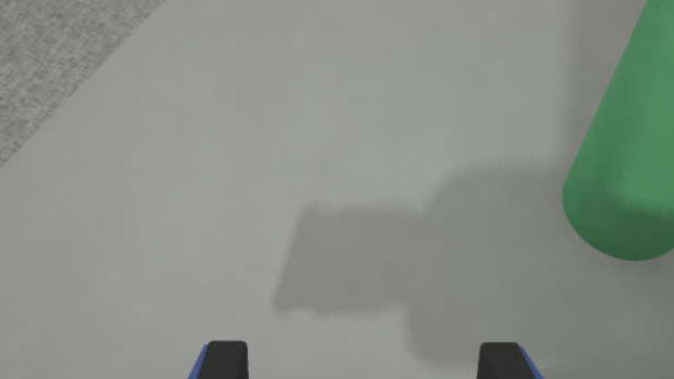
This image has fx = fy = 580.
Camera distance of the point at (507,11) (inches)? Number only.
10.8

Does the point at (436,142) lie farther from the camera than the point at (37,26)? (yes/no)
no

From where this photo was taken, how far away is the point at (527,182) (inches)? Number only.
9.0

In this photo, does the point at (196,293) lie less than 10 in from the point the shot was taken from? (yes/no)
yes

Work out how far the point at (645,266) is from the point at (507,11). (in inches) Number only.
5.2

